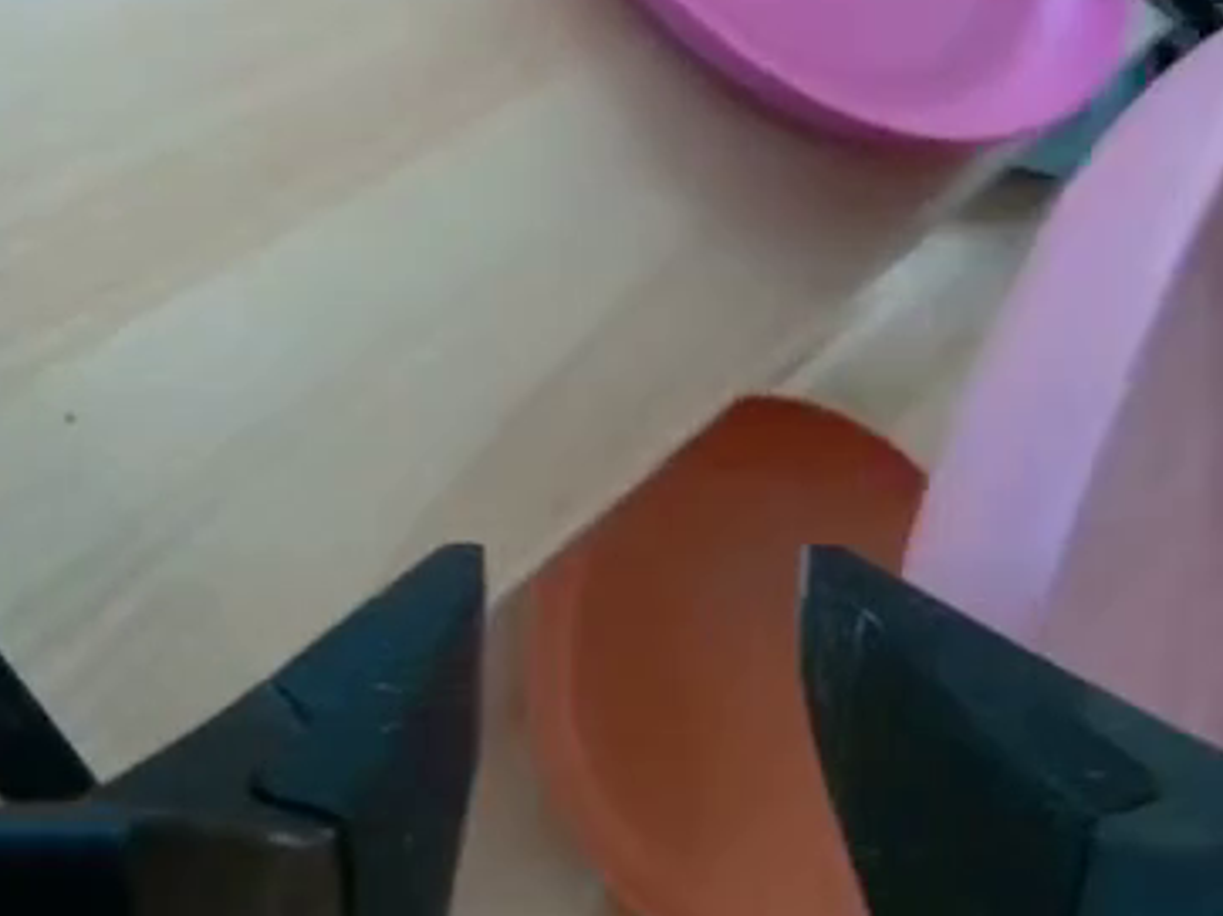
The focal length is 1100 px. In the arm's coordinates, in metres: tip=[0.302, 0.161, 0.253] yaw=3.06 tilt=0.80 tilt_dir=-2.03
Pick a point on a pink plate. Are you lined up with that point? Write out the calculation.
Pink plate: pixel (1194, 430)
Spot straight below the gripper: (395, 715)
Offset right in the image ~ 0.167 m
Offset up in the image ~ 0.063 m
Image right, in the arm's axes = (cos(yaw), sin(yaw)) = (cos(3.06), sin(3.06)) = (-0.997, 0.082)
Image up, in the arm's axes = (-sin(yaw), cos(yaw)) = (-0.082, -0.997)
Move = offset right * image right + offset up * image up = 0.167 * (-0.997, 0.082) + 0.063 * (-0.082, -0.997) = (-0.172, -0.049) m
Target = tip + move = (0.302, 0.161) + (-0.172, -0.049) = (0.130, 0.112) m
Distance to move = sqrt((-0.172)**2 + (-0.049)**2) = 0.179 m
Lined up (within 0.02 m)? 0.179 >= 0.02, so no
